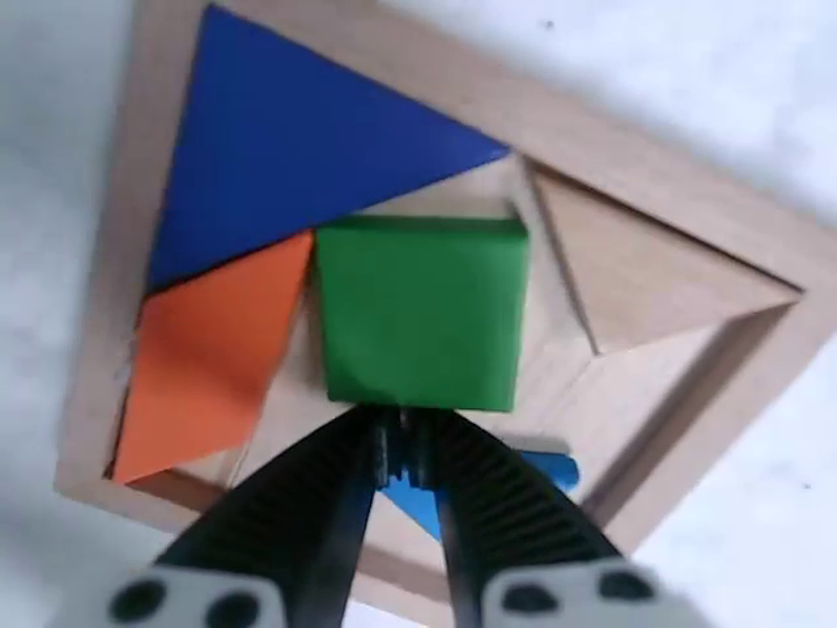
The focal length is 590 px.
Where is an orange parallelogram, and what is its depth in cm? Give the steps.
Location: (209, 353)
Edge pixels: (135, 335), (274, 372)
Size in the image = √((274 - 135)² + (372 - 335)²) = 144 px
Actual size ≈ 2.6 cm
Distance from the camera = focal length × actual size / size in the image = 590 × 2.6 / 144 = 10.7 cm
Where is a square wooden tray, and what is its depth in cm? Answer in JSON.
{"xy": [653, 191], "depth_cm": 9.0}
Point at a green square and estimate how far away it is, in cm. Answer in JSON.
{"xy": [421, 310], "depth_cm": 10.2}
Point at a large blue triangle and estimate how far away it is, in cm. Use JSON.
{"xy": [287, 145], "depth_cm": 9.3}
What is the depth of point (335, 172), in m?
0.094
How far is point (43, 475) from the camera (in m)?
0.144
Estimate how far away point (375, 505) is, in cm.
13.9
